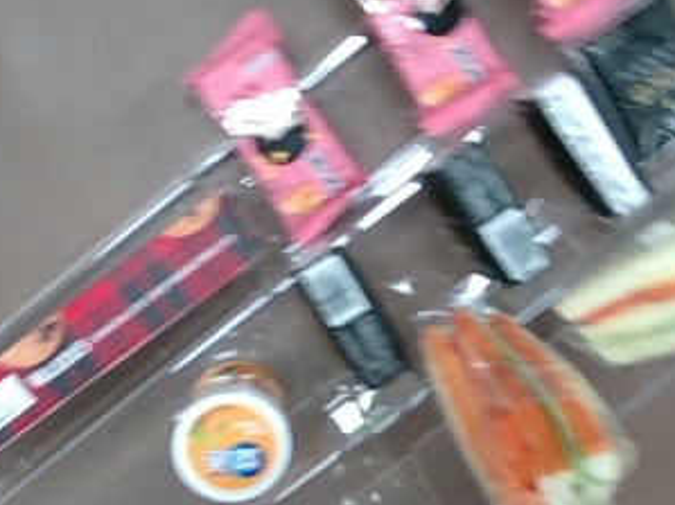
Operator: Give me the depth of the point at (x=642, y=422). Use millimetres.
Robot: 591 mm.
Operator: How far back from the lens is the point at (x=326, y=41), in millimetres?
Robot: 562 mm.
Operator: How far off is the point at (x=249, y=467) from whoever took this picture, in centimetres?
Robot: 40.5 cm.
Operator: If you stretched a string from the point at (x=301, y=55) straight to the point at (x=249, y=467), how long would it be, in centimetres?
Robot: 27.4 cm.
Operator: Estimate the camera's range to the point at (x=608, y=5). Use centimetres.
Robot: 50.7 cm.
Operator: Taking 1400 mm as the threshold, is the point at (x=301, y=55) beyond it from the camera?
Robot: Nope.
